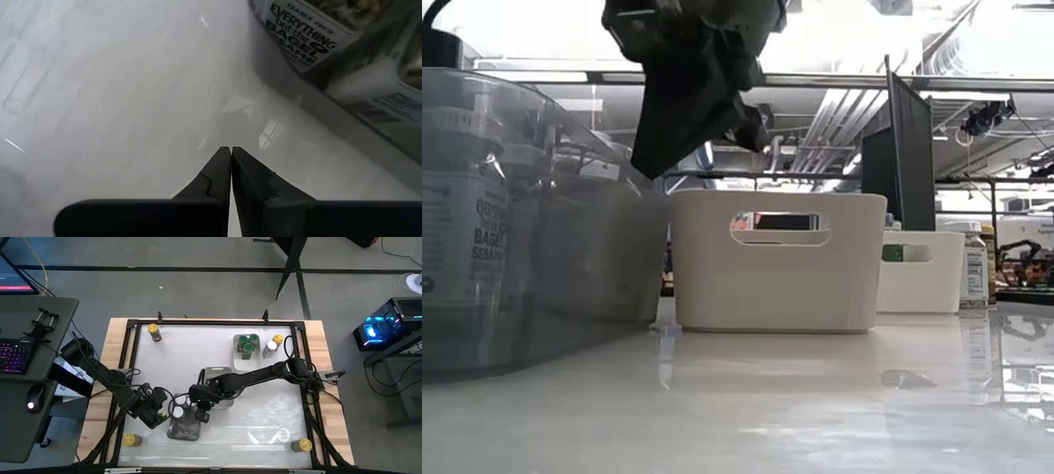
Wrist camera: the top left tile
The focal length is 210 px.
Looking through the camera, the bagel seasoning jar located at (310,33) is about 4 inches away.
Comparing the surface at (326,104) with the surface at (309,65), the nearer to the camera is the surface at (309,65).
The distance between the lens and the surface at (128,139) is 7 inches.
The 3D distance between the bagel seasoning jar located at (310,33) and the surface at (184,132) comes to 4 inches.
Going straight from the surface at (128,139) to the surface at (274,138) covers 4 inches.
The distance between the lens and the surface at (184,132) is 7 inches.
